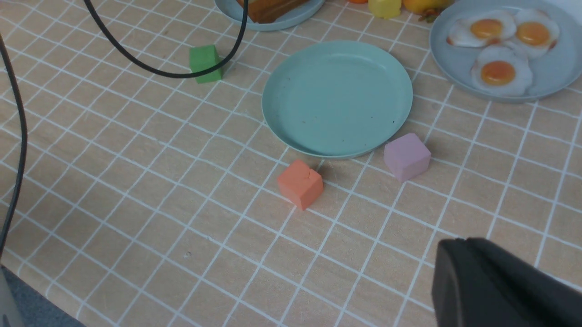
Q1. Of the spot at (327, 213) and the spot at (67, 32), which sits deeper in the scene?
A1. Depth comparison of the spot at (327, 213) and the spot at (67, 32): the farther is the spot at (67, 32).

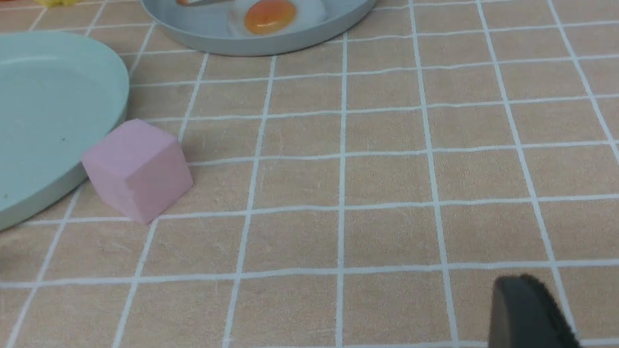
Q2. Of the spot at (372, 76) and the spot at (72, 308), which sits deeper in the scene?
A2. Depth comparison of the spot at (372, 76) and the spot at (72, 308): the farther is the spot at (372, 76).

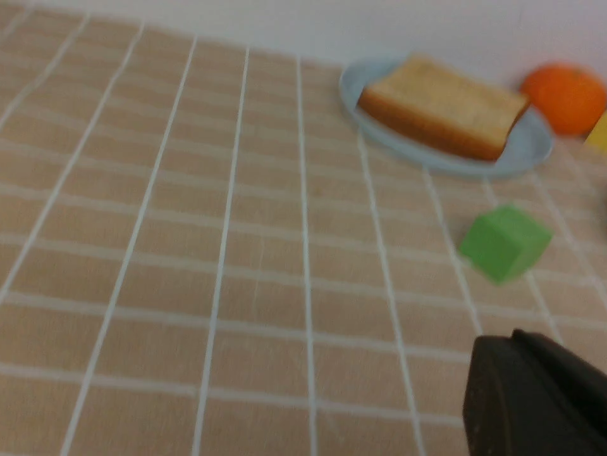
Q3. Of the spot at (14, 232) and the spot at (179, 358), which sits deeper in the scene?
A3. Depth comparison of the spot at (14, 232) and the spot at (179, 358): the farther is the spot at (14, 232).

